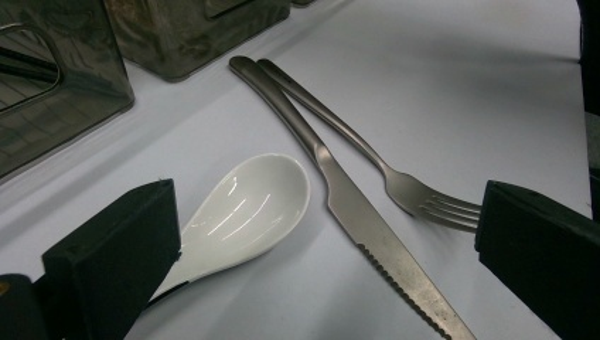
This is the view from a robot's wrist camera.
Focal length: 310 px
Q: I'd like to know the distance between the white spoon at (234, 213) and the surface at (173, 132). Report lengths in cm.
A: 7
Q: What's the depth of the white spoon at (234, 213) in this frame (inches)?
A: 5
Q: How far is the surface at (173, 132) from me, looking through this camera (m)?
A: 0.18
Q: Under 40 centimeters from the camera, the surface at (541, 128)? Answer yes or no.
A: yes
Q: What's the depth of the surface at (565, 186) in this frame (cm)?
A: 19
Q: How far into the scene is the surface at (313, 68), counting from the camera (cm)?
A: 24
